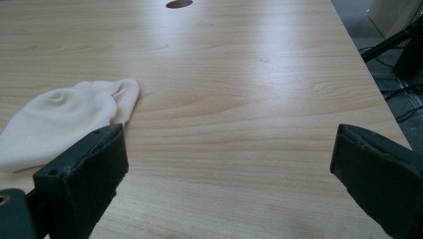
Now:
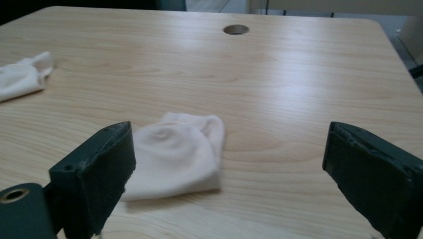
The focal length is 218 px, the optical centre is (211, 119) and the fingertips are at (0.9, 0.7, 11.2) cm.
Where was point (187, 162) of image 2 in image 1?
[84, 123]
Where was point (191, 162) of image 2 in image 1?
[88, 124]
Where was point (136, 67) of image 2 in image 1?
[65, 46]
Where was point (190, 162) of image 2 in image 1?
[87, 124]
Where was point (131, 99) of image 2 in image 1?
[49, 75]
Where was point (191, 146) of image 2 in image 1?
[91, 108]
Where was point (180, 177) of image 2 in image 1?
[72, 139]
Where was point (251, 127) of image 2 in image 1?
[170, 87]
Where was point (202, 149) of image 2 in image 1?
[105, 110]
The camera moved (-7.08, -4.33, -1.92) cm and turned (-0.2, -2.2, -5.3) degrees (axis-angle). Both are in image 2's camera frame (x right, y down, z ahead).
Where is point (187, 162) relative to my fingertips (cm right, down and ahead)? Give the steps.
Match in image 1: (84, 123)
Lens distortion: small
Without the rotation = (84, 123) rotated by (0.2, 2.2, 5.3) degrees = (95, 111)
Parallax in x = 95 − 187 = -92 px
Pixels from centre = 95 − 211 = -116 px
Depth = (focal length × move right − pixels from centre × move ahead) ÷ parallax = (218 × (-7.08) − (-116) × (-1.92)) ÷ (-92) = (-1543.44 − 222.72) ÷ (-92) = -1766.16 ÷ (-92) = 19.2 cm
Right of the camera = (x − centre x) × depth ÷ focal length = (187 − 211) × 19.2 ÷ 218 = -2.1 cm
Down from the camera = (y − centre y) × depth ÷ focal length = (162 − 119) × 19.2 ÷ 218 = 3.8 cm
From the fingertips = (right, down, depth) − fingertips = (-2.1, 3.8, 19.2) − (0.9, 0.7, 11.2) = (-3.0, 3.1, 8.0) cm
Between the fingers? no
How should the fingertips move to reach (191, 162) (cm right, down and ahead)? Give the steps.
Match in image 1: (88, 124)
Lens distortion: small
Without the rotation = (88, 124) rotated by (0.2, 2.2, 5.3) degrees = (99, 112)
Parallax in x = 99 − 191 = -92 px
Pixels from centre = 99 − 211 = -112 px
Depth = (focal length × move right − pixels from centre × move ahead) ÷ parallax = (218 × (-7.08) − (-112) × (-1.92)) ÷ (-92) = (-1543.44 − 215.04) ÷ (-92) = -1758.48 ÷ (-92) = 19.1 cm
Right of the camera = (x − centre x) × depth ÷ focal length = (191 − 211) × 19.1 ÷ 218 = -1.8 cm
Down from the camera = (y − centre y) × depth ÷ focal length = (162 − 119) × 19.1 ÷ 218 = 3.8 cm
From the fingertips = (right, down, depth) − fingertips = (-1.8, 3.8, 19.1) − (0.9, 0.7, 11.2) = (-2.7, 3.1, 7.9) cm
Between the fingers? no
